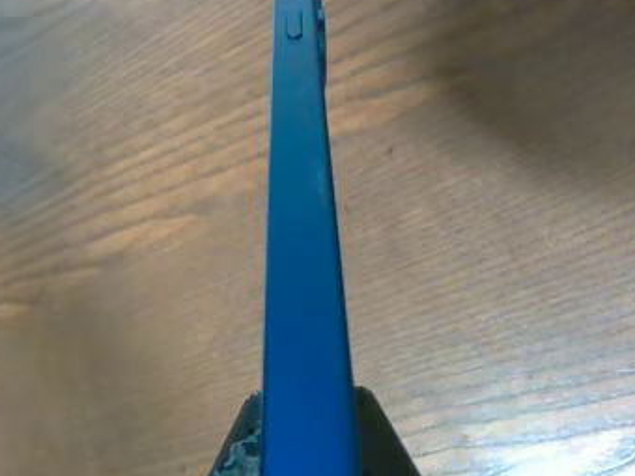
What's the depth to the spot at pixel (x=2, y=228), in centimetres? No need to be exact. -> Approximately 46 cm
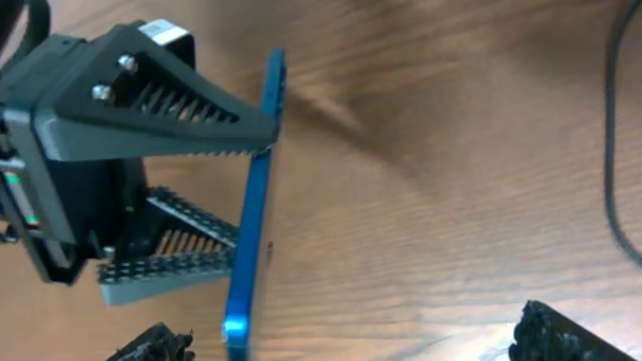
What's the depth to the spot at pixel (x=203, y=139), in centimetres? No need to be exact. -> Approximately 18 cm
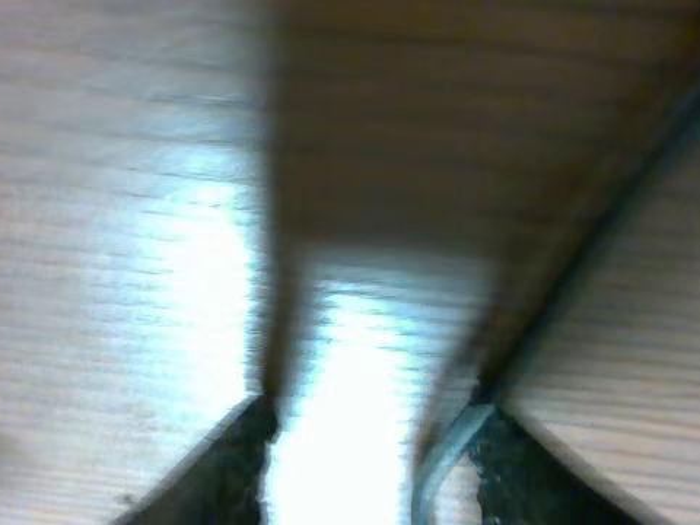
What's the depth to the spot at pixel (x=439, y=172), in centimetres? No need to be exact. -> Approximately 7 cm
